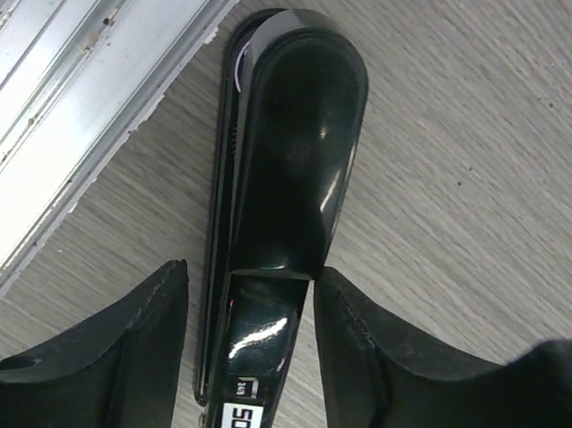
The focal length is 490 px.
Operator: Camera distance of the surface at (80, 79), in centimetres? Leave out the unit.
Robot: 16.6
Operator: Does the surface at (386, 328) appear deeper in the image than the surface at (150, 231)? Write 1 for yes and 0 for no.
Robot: 0
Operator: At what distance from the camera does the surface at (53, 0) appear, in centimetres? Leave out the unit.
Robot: 16.2
